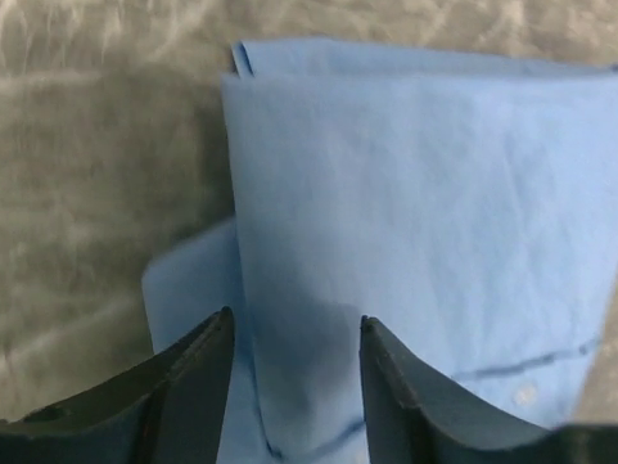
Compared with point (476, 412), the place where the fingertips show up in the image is higher.
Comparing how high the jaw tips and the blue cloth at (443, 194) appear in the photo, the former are lower.
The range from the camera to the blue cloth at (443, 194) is 17 cm.
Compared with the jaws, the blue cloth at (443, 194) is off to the right.
